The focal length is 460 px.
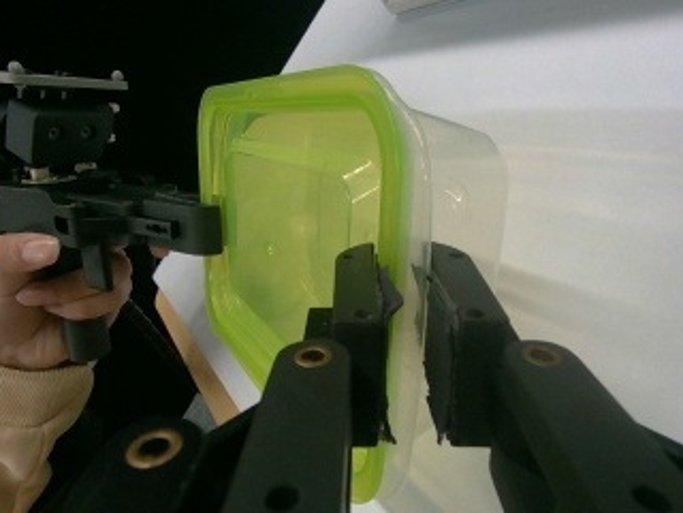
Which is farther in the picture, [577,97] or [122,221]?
[122,221]

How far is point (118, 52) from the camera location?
960 mm

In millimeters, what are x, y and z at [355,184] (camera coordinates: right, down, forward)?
(5, -26, 167)

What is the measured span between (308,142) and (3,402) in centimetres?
26.9

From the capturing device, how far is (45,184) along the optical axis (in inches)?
9.50

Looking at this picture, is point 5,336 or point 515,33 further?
point 5,336

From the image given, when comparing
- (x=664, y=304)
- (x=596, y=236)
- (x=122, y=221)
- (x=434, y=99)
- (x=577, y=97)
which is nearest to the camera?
(x=664, y=304)

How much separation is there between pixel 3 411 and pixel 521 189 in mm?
334

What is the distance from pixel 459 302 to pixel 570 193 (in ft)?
0.42

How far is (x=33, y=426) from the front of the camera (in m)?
0.31

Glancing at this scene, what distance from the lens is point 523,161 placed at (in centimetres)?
20.6

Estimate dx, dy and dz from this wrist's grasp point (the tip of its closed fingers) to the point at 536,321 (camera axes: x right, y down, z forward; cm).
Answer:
(5.9, 1.5, 5.5)

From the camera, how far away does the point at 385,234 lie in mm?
99

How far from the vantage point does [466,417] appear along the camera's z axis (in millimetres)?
75

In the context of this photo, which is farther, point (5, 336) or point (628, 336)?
point (5, 336)

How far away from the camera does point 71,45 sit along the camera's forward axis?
934 millimetres

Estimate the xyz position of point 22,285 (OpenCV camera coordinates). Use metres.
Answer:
(-0.173, 0.016, 0.256)

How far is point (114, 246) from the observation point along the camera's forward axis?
0.886 feet

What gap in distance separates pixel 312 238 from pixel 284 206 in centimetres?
2.0

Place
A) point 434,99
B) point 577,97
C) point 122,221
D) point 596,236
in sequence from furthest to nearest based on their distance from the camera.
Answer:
point 434,99 > point 122,221 > point 577,97 > point 596,236

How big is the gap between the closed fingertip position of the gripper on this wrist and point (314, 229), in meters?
0.08

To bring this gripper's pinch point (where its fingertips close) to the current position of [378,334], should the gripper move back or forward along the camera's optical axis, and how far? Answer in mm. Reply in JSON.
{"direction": "back", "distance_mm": 37}

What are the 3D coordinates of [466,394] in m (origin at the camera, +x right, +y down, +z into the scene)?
(0.020, 0.022, 0.074)

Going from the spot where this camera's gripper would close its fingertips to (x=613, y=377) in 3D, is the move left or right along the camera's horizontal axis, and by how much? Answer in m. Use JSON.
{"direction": "right", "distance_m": 0.072}

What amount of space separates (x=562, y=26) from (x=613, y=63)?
0.147 ft

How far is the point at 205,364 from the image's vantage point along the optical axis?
1.103 ft
